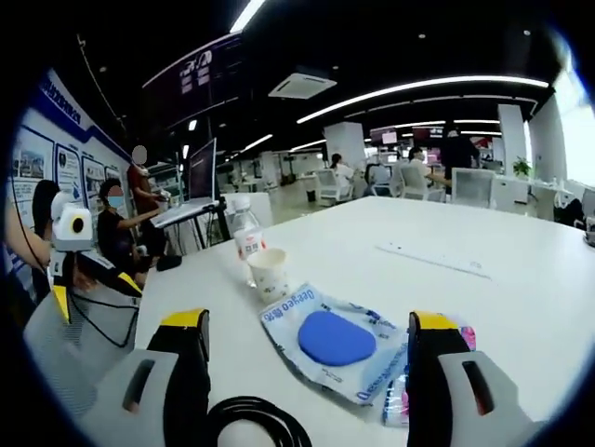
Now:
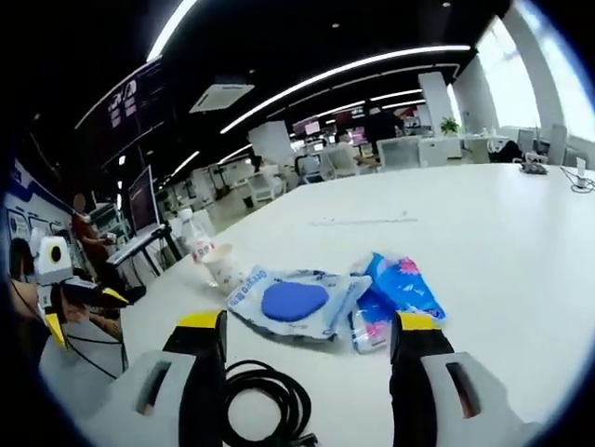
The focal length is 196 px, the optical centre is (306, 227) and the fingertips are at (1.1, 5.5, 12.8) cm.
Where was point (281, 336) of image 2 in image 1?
[309, 381]
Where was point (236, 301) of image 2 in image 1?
[272, 316]
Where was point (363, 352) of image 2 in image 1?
[390, 425]
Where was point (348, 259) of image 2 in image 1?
[407, 307]
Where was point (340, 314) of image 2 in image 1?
[383, 379]
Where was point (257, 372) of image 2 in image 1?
[261, 406]
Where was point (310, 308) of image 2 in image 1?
[351, 357]
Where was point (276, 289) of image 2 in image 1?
[320, 317]
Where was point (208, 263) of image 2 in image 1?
[253, 266]
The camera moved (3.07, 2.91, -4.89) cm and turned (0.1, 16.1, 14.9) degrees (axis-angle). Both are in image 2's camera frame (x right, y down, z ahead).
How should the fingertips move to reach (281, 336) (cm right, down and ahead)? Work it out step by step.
Same point in image 1: (309, 381)
Lens distortion: too large to triangulate
Estimated depth ≈ 22.2 cm
Right of the camera ≈ -3.3 cm
Down from the camera ≈ 14.0 cm
From the fingertips = (right, down, depth) − fingertips = (-3.3, 14.0, 22.2) − (1.1, 5.5, 12.8) = (-4.4, 8.5, 9.4) cm
If I closed now, would that point be between the fingertips? no
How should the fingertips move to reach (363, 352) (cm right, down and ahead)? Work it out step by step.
Same point in image 1: (390, 425)
Lens distortion: too large to triangulate
Estimated depth ≈ 16.8 cm
Right of the camera ≈ 6.0 cm
Down from the camera ≈ 13.1 cm
From the fingertips = (right, down, depth) − fingertips = (6.0, 13.1, 16.8) − (1.1, 5.5, 12.8) = (4.9, 7.6, 4.0) cm
If I closed now, would that point be between the fingertips? no
